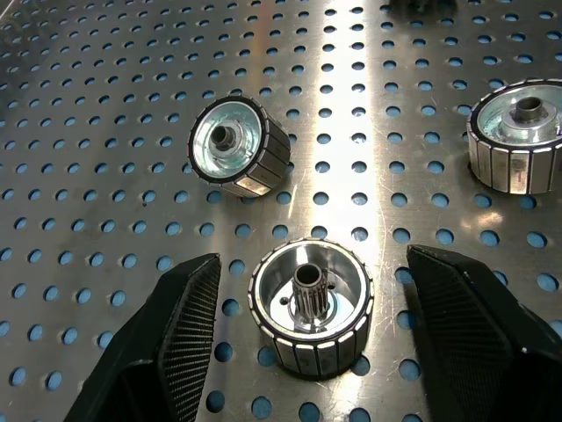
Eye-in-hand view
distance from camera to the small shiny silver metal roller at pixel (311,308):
0.098 m
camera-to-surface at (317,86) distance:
0.168 m
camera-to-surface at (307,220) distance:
0.137 m
